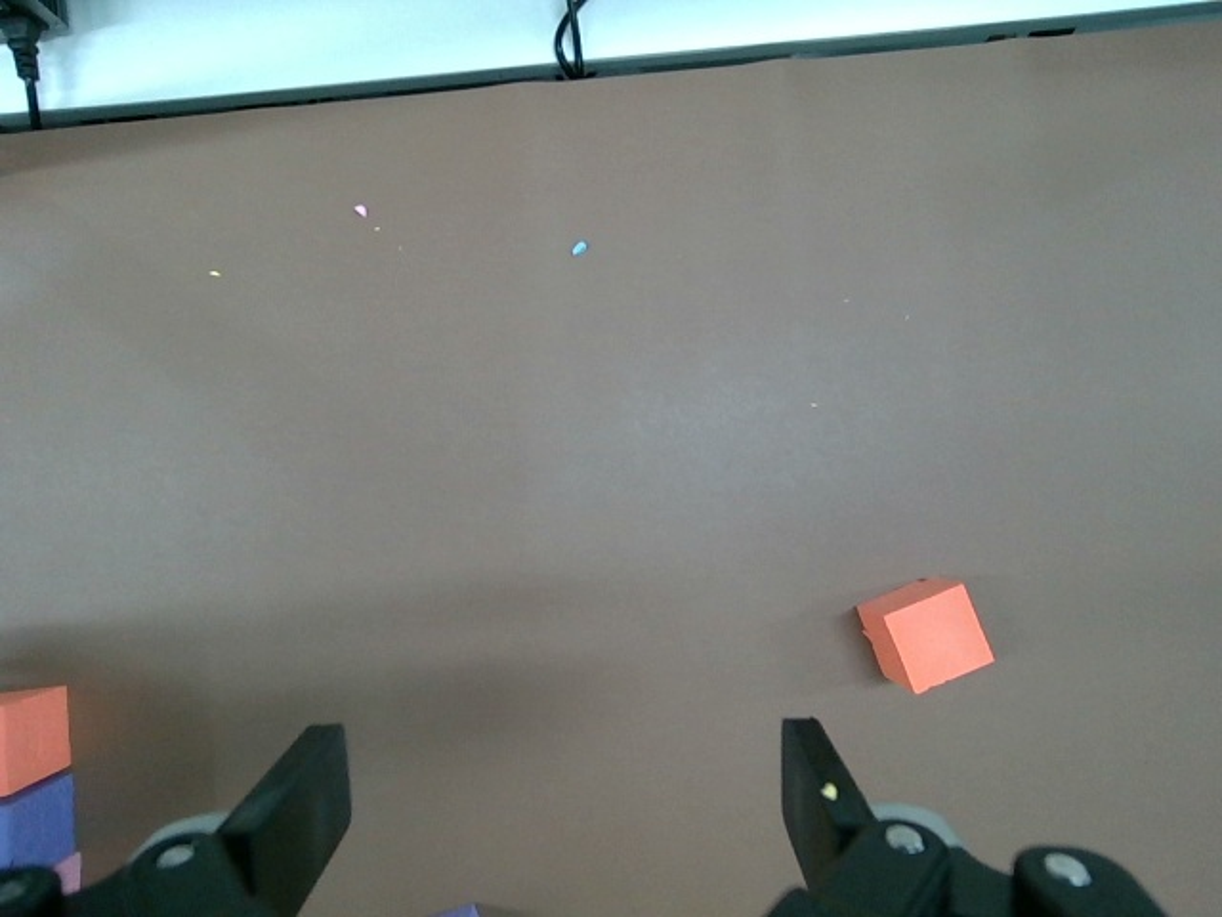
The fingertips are 41 centimetres off the work surface.
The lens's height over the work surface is 58 centimetres.
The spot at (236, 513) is 0 centimetres above the work surface.
